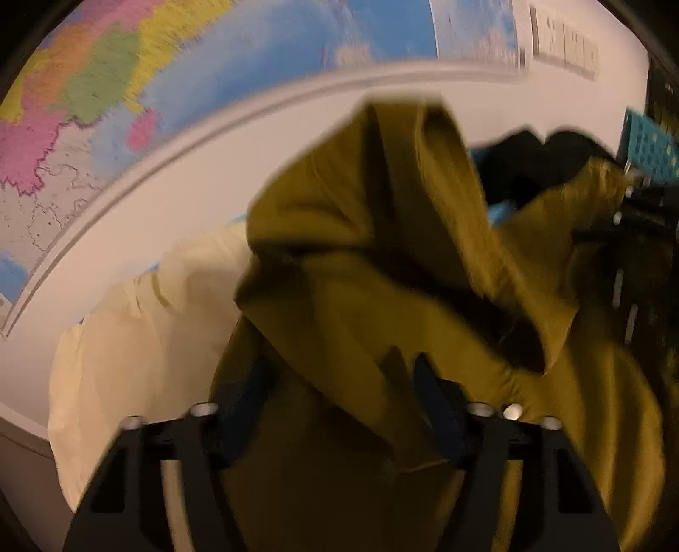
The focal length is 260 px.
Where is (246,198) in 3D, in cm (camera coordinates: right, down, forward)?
(-8.7, -8.6, 22.2)

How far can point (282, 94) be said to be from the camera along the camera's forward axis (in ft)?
0.53

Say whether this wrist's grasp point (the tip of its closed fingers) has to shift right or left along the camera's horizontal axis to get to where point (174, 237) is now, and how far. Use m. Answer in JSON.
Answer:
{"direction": "left", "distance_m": 0.165}

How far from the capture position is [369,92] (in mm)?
179

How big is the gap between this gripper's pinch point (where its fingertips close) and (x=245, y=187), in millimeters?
175

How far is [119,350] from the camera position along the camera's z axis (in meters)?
0.16

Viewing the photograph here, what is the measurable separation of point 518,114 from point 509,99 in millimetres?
31

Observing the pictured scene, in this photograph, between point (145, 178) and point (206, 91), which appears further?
point (145, 178)

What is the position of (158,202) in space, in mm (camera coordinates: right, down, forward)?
(-167, -81, 185)

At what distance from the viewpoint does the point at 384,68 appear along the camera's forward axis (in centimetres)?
16.2

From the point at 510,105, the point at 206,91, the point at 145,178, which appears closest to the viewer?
the point at 206,91

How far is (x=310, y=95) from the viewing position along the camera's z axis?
169 mm

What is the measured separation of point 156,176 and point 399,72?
0.23 metres

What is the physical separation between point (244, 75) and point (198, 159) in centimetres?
8.1

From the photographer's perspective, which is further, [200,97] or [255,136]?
[255,136]

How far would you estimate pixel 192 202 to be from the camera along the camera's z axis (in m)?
0.20

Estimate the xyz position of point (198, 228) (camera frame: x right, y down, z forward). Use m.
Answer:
(-0.138, -0.061, 0.223)

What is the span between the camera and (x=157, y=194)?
18.0cm

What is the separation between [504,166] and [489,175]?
0.91 inches

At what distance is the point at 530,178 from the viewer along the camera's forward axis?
0.19m

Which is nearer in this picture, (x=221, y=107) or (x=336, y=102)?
(x=221, y=107)

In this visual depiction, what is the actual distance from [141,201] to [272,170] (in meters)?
0.13

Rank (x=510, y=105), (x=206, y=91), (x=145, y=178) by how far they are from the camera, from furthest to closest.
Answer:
(x=510, y=105) > (x=145, y=178) > (x=206, y=91)

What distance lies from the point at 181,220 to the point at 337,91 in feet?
0.60

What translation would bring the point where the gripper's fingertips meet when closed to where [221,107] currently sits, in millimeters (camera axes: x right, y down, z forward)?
(-93, -178, 21)

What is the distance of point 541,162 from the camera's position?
17.4 centimetres
